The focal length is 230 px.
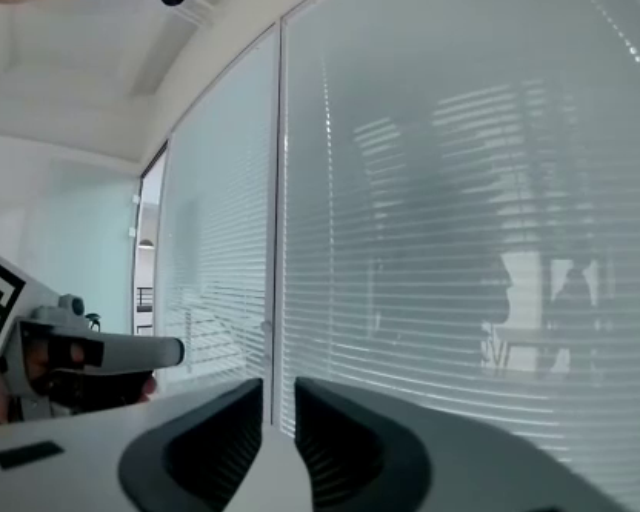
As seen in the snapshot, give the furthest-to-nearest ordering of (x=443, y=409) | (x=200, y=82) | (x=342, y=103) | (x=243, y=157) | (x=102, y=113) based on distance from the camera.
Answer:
(x=102, y=113) → (x=200, y=82) → (x=243, y=157) → (x=342, y=103) → (x=443, y=409)

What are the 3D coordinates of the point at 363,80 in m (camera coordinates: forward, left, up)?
(0.529, -0.122, 0.456)

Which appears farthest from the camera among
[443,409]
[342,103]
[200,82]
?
[200,82]

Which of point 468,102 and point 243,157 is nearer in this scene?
point 468,102

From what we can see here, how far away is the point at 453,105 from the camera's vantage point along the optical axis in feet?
1.315

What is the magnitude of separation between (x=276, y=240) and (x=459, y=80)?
1.946 ft

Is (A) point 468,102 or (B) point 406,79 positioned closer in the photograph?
(A) point 468,102

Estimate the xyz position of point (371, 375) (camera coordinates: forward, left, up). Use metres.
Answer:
(0.465, -0.115, -0.257)

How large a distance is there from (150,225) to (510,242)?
8.083 feet

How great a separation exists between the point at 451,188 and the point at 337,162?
0.278 m

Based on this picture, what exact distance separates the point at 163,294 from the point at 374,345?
48.95 inches

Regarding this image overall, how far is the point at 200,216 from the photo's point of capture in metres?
0.957

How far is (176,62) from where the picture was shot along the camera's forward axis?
1.643 meters

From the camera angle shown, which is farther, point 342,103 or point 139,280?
point 139,280

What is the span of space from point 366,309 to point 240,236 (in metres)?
0.495

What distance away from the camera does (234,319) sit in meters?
0.748

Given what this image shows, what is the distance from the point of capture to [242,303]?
73.0cm

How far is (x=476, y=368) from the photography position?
1.155 feet

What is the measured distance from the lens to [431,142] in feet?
1.410

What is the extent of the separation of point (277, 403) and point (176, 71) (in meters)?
2.625

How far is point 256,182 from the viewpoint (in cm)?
74.0

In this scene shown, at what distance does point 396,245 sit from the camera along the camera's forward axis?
18.32 inches

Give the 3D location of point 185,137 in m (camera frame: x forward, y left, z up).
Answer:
(1.191, 0.797, 0.731)
